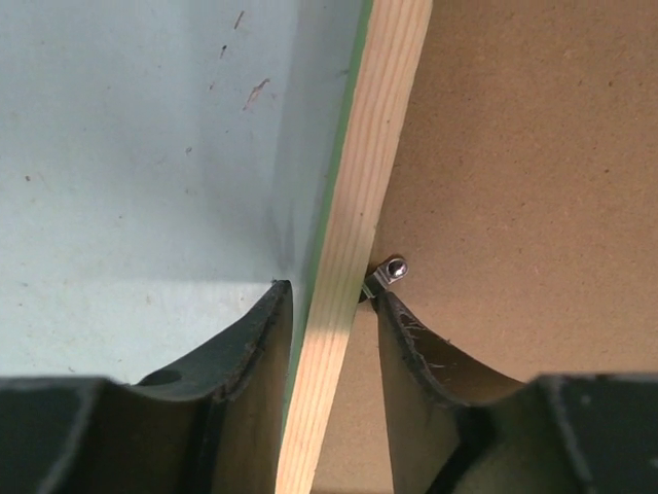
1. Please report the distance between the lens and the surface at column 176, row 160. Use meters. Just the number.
0.138
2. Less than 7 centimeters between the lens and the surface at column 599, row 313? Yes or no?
no
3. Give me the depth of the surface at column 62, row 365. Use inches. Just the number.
6.4
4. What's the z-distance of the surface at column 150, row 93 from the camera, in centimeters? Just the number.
13.0
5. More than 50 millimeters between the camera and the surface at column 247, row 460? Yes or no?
yes
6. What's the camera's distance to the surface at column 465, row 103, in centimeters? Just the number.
13.2
